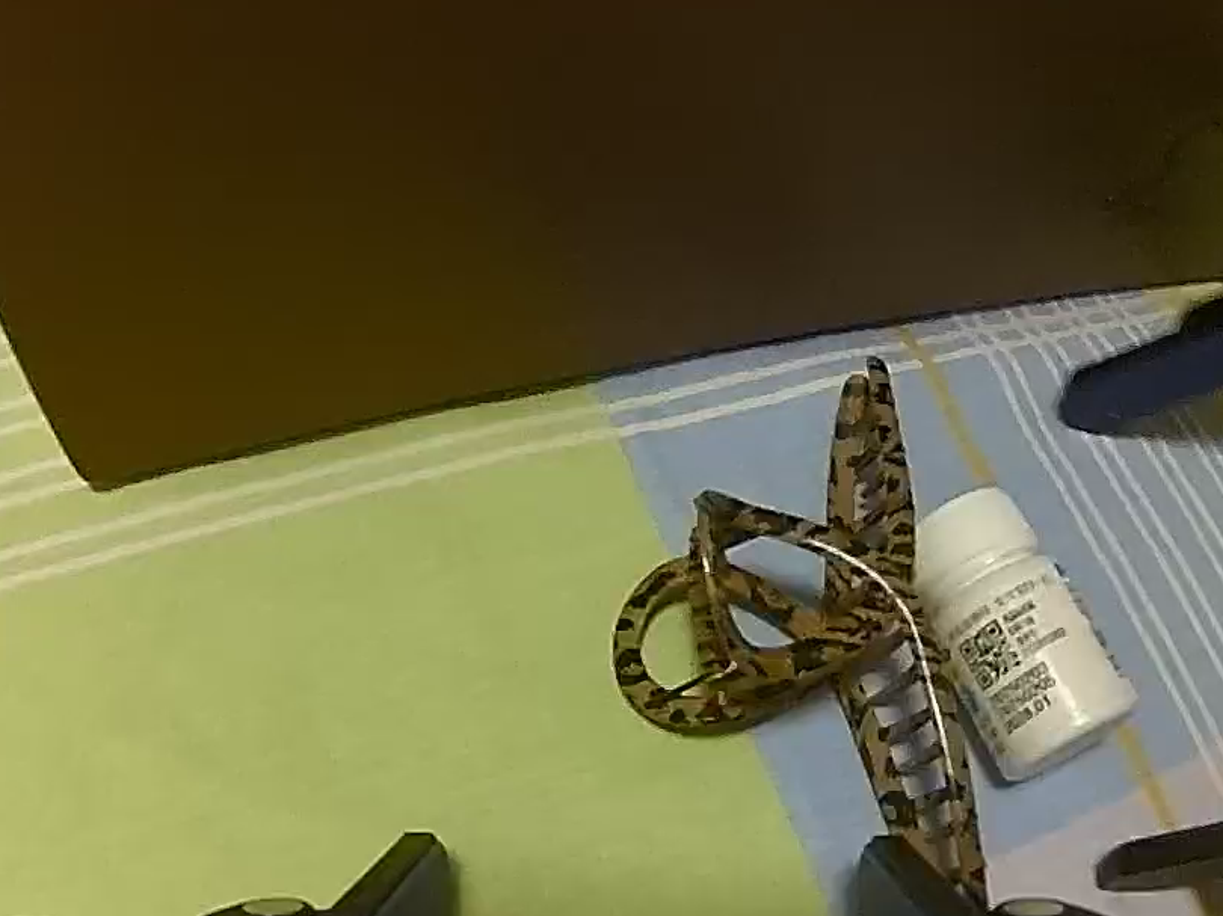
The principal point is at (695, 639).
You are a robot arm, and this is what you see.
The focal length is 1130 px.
**Question:** Output the position of the small white pill bottle relative to the camera: x, y, z in inches, axes x right, y down, z forward.
**Answer:** (2.4, 0.4, 7.0)

